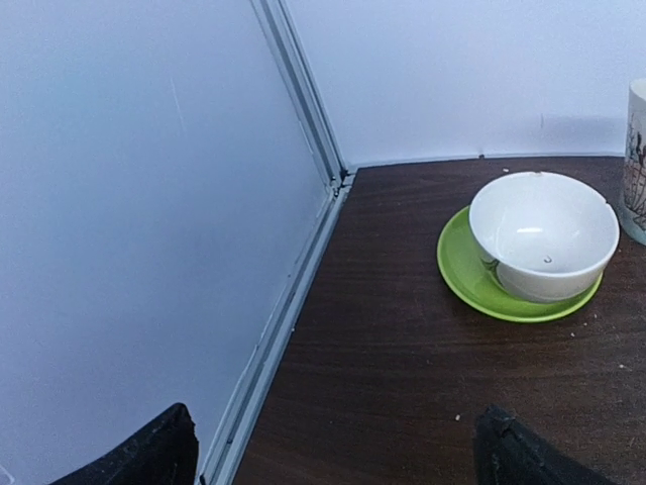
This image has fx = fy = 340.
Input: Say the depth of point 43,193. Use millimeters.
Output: 152 mm
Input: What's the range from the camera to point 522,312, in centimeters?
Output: 22.2 cm
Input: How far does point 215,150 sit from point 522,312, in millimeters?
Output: 297 mm
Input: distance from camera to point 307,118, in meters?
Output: 0.453 m
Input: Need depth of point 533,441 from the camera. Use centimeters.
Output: 6.6 cm
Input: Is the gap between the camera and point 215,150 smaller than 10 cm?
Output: no
